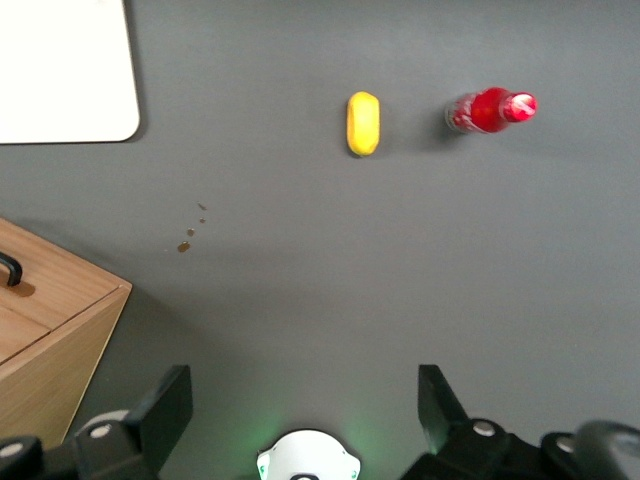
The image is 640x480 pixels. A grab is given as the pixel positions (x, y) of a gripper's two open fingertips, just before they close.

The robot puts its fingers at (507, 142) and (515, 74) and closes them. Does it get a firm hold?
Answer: Yes

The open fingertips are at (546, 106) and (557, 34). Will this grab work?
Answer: No

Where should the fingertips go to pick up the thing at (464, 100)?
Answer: [[492, 147], [512, 66]]

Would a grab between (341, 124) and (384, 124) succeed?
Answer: Yes

